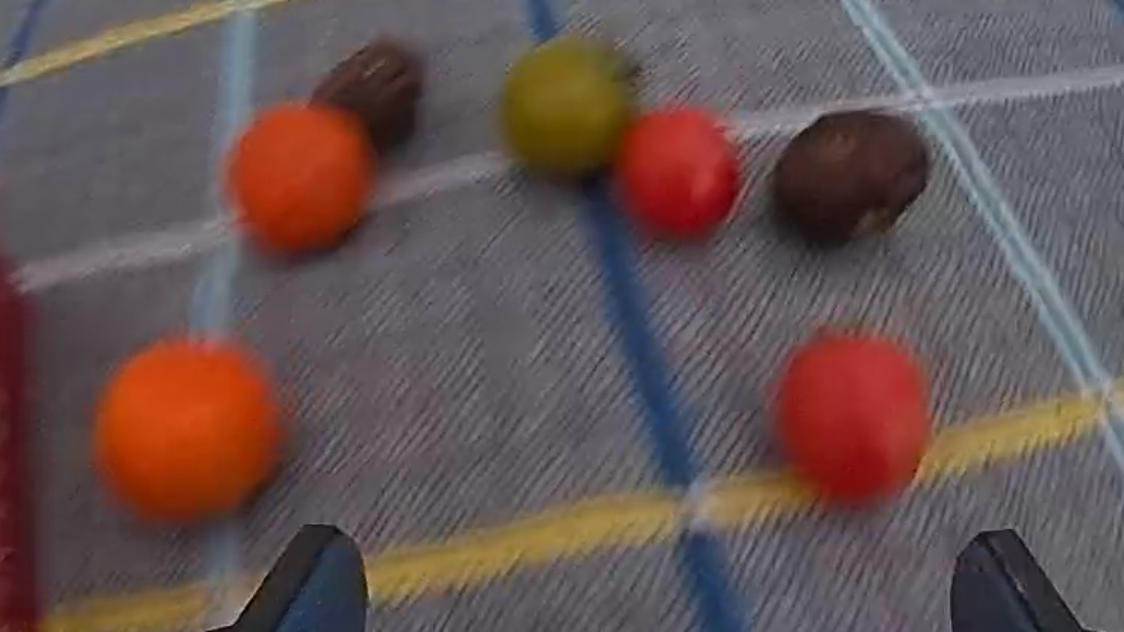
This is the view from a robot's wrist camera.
Scanning the image column by column from left to right, which do you reach first, the dark wrinkled fruit at 849,175 or the green round fruit at 562,99?
The green round fruit

Taking the top-left corner as the origin, which would have the maximum y pixel coordinate, the dark wrinkled fruit at 849,175 or the red tomato at 849,394?
The red tomato

Which is horizontally closer to the right edge of the image, the red tomato at 849,394 or the green round fruit at 562,99?
The red tomato

After a vertical flip (top swapped with bottom), which half of the image would the dark wrinkled fruit at 849,175 be in, right or left?
Right

